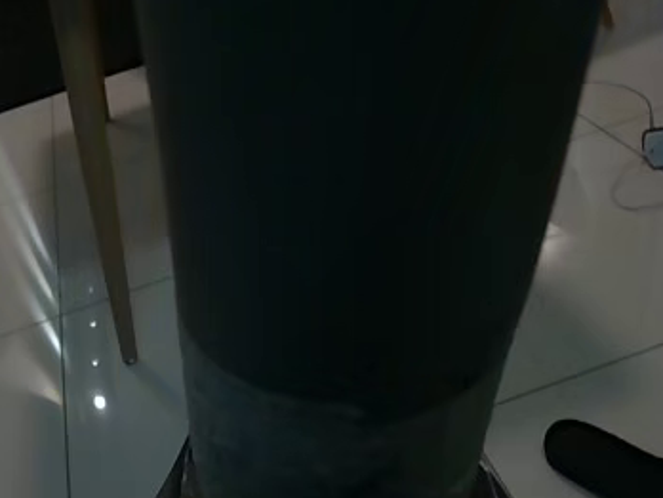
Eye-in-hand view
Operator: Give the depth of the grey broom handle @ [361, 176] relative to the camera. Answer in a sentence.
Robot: The camera sees the grey broom handle @ [361, 176] at a depth of 5.3 cm.
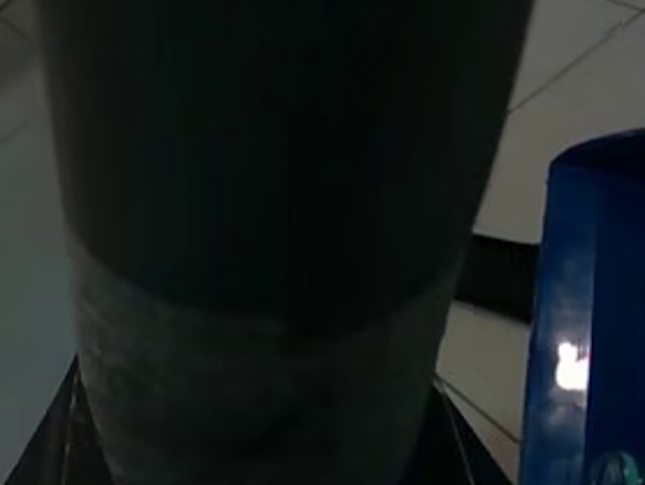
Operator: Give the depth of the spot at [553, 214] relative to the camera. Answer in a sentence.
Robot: The camera sees the spot at [553, 214] at a depth of 59.2 cm.
